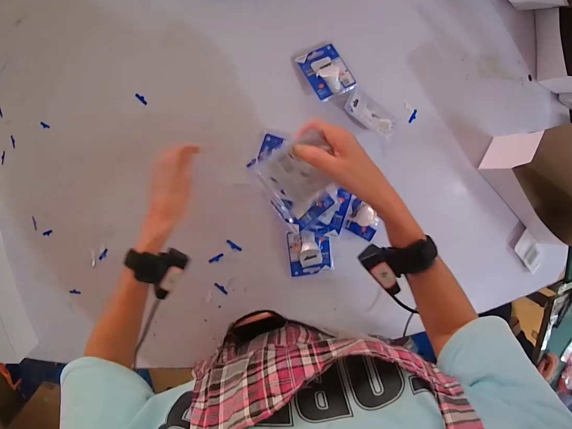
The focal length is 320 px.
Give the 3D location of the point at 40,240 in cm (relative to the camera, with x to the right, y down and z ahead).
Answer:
(-51.4, 6.1, 53.1)

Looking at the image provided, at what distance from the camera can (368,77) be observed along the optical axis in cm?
52.9

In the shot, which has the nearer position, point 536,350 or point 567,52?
point 567,52

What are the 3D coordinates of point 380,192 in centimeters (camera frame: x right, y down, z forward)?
(11.0, -2.5, 36.7)

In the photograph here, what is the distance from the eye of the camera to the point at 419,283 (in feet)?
1.234

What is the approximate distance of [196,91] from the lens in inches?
20.17

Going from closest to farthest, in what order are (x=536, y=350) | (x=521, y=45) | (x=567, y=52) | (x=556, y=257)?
(x=567, y=52)
(x=521, y=45)
(x=556, y=257)
(x=536, y=350)

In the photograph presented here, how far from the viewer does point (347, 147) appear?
362 mm

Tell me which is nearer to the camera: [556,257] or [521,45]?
[521,45]

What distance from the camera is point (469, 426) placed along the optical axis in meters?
0.163

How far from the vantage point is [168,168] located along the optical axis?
1.360 ft

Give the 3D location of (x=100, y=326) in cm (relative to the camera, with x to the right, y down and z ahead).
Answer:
(-22.4, 13.8, 32.7)

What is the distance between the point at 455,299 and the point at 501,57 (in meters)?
0.560

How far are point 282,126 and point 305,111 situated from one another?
0.046 metres

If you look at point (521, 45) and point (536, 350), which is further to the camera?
point (536, 350)

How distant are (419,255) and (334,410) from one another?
0.686 ft

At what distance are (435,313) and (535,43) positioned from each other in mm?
707

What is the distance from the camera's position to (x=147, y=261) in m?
0.366

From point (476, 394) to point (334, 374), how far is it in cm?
12.4

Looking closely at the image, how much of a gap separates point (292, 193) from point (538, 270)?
694 mm

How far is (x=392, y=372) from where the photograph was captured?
0.229 m

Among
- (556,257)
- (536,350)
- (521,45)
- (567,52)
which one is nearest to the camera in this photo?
(567,52)

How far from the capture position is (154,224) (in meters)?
0.392
